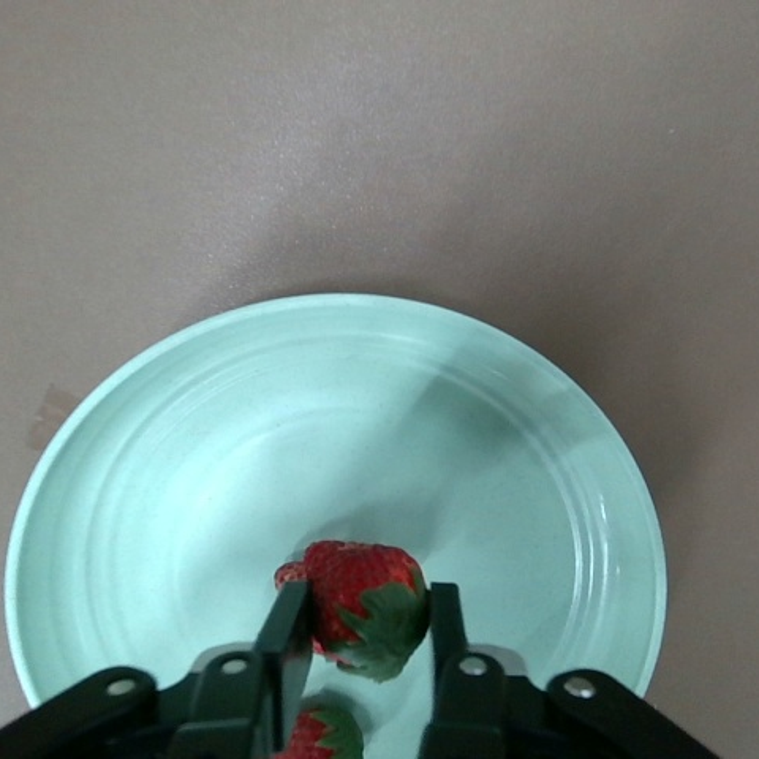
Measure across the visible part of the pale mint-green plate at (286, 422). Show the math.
Actual span ~ 18.1 cm
Opposite edges: (22, 501), (645, 490)
Span in the image = sqrt((645 - 22)**2 + (501 - 490)**2) = 623 px
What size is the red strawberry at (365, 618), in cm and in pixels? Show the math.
Actual span ~ 3.0 cm
Opposite edges: (365, 544), (365, 675)
Span in the image = 675 - 544 = 131 px
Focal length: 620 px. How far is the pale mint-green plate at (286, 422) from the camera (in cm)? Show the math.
Distance = focal length * actual span / span in the image = 620 * 18.1 / 623 = 18.0 cm
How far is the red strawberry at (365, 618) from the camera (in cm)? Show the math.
Distance = focal length * actual span / span in the image = 620 * 3.0 / 131 = 14.2 cm
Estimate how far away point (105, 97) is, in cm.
17.7
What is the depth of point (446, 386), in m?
0.187
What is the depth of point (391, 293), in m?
0.191
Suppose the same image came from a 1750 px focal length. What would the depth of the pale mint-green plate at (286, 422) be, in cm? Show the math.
Distance = focal length * actual span / span in the image = 1750 * 18.1 / 623 = 50.8 cm
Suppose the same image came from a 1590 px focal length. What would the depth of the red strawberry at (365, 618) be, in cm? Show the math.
Distance = focal length * actual span / span in the image = 1590 * 3.0 / 131 = 36.4 cm
